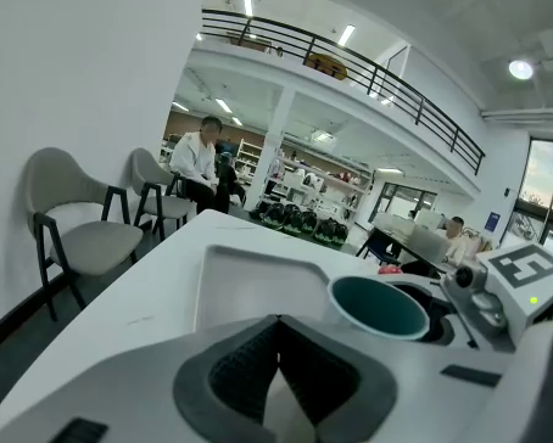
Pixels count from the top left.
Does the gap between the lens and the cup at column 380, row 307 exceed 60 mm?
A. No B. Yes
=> B
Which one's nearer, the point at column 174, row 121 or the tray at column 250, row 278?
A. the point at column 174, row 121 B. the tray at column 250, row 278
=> B
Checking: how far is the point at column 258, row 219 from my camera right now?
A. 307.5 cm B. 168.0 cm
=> A
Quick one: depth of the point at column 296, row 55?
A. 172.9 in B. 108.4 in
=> B
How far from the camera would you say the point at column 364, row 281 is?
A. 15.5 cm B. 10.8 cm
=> A
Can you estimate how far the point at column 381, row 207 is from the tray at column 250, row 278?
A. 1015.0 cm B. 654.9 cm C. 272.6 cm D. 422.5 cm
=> B
